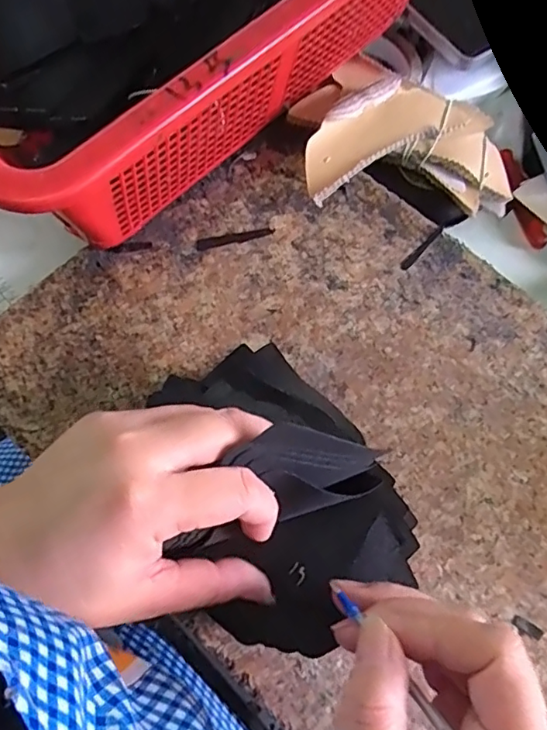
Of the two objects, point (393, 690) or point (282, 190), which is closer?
point (393, 690)

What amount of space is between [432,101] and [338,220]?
0.360ft

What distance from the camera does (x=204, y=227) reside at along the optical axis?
14.95 inches

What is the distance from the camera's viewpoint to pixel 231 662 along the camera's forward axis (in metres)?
0.288

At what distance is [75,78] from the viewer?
1.248 feet

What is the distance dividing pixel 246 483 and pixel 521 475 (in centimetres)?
19.5

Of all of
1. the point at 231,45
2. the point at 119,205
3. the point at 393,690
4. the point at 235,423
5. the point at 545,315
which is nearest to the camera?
the point at 393,690

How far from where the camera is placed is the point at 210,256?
371mm

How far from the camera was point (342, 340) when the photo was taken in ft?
1.161

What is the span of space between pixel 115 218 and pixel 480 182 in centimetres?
25.5

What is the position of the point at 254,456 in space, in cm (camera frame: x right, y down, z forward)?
(-0.8, 3.7, 22.3)

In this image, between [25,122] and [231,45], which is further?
[25,122]

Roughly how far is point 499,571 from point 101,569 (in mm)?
224

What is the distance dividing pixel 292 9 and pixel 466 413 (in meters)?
0.245

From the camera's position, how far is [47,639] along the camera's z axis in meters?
0.149

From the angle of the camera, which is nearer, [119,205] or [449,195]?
[119,205]

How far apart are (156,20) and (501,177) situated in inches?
10.45

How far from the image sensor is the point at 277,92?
36.6cm

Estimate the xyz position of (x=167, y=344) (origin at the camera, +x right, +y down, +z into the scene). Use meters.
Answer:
(-0.067, -0.013, 0.349)

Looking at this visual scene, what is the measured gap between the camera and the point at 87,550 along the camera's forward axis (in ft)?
0.637

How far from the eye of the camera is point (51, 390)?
337mm

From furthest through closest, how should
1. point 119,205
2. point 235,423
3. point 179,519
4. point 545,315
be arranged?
point 545,315, point 119,205, point 235,423, point 179,519

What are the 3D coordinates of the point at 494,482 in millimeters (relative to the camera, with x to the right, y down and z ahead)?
(131, 70, 325)
